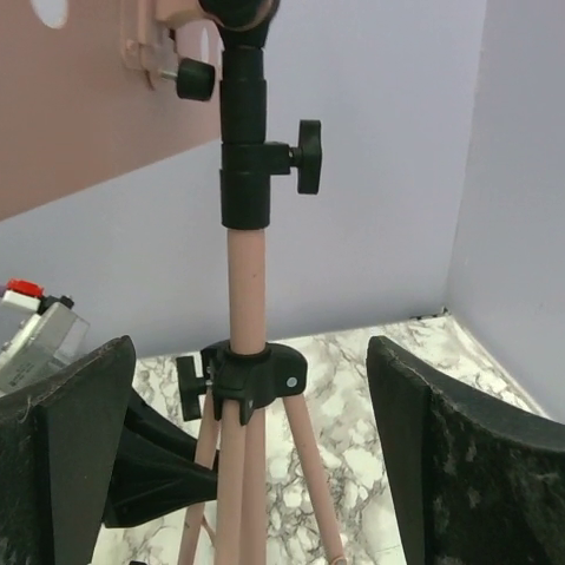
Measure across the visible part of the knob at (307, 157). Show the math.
Physical size ≈ 1.4 cm
Opposite edges: (291, 157), (322, 157)
Size in the image = 322 - 291 = 31 px
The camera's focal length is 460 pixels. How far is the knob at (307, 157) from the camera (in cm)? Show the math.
Distance from the camera = focal length · physical size / size in the image = 460 · 1.4 / 31 = 20.8 cm
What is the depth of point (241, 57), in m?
0.183
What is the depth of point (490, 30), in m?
0.623
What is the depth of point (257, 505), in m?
0.259
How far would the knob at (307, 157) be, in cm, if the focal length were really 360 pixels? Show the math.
Distance from the camera = focal length · physical size / size in the image = 360 · 1.4 / 31 = 16.3 cm
